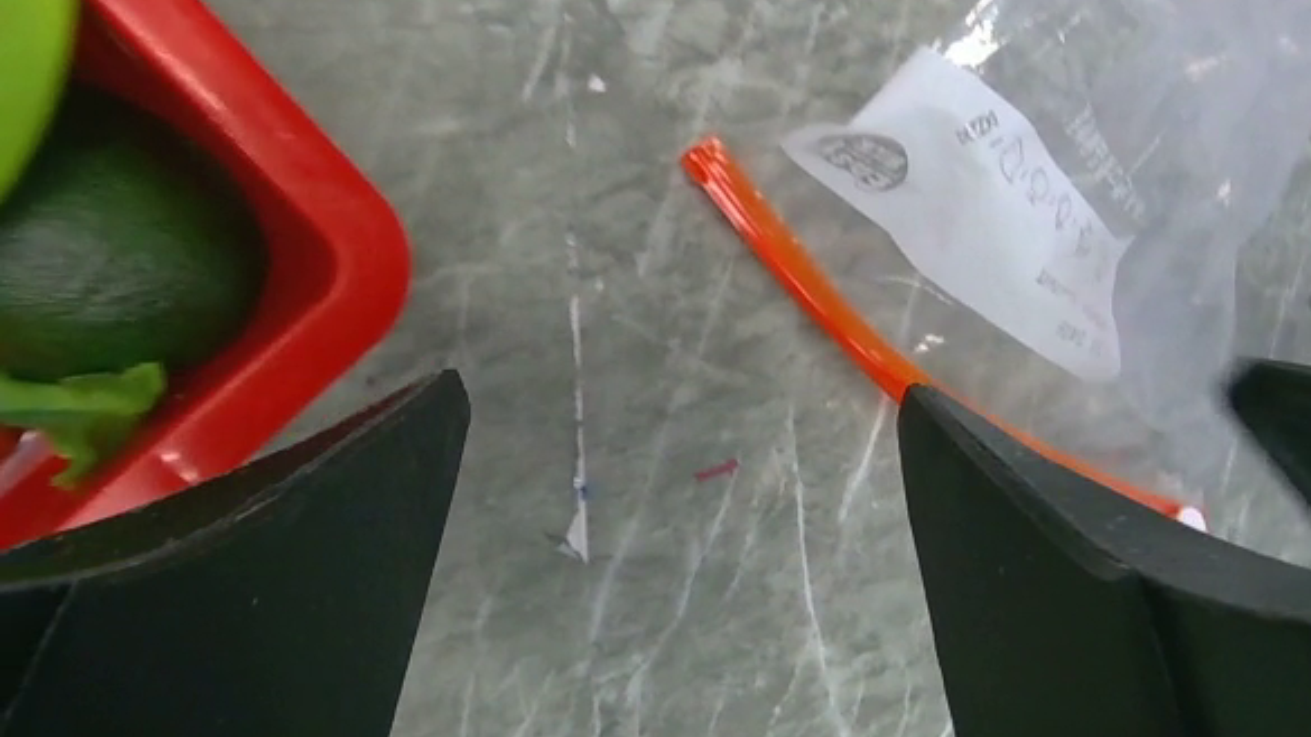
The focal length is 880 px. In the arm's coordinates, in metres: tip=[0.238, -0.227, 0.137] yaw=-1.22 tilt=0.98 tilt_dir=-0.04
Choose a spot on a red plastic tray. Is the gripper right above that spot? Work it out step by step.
Red plastic tray: pixel (157, 48)
Going straight down, the gripper lands at: (487, 349)
Gap right in the picture ≈ -0.079 m
Gap up in the picture ≈ 0.059 m
Picture right, in the arm's axes = (cos(yaw), sin(yaw)) = (cos(-1.22), sin(-1.22)) = (0.344, -0.939)
Picture up, in the arm's axes = (-sin(yaw), cos(yaw)) = (0.939, 0.344)
Move = gap right · picture right + gap up · picture up = -0.079 · (0.344, -0.939) + 0.059 · (0.939, 0.344) = (0.028, 0.094) m
New position = tip + move = (0.238, -0.227) + (0.028, 0.094) = (0.266, -0.133) m
Length of the move = √(0.028² + 0.094²) = 0.098 m
Lined up (within 0.02 m)? 0.098 ≥ 0.02, so no
